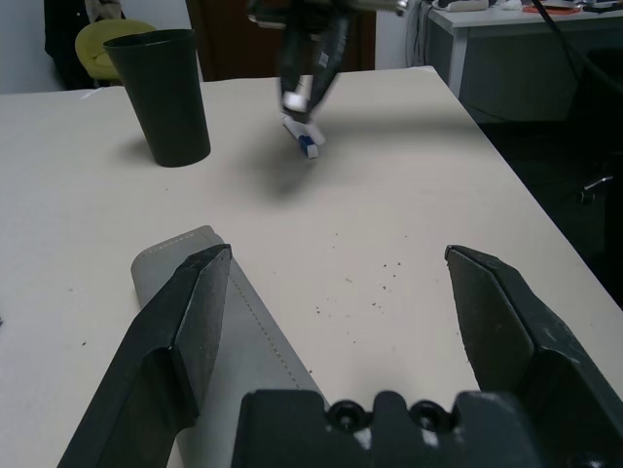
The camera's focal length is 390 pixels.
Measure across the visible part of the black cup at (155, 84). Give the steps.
Physical span: about 14.8 cm
Opposite edges: (148, 33), (167, 166)
Span in the image = sqrt((167 - 148)^2 + (166 - 33)^2) = 134 px
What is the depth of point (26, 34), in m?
1.75
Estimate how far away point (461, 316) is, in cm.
11.3
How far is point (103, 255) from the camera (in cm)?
29.6
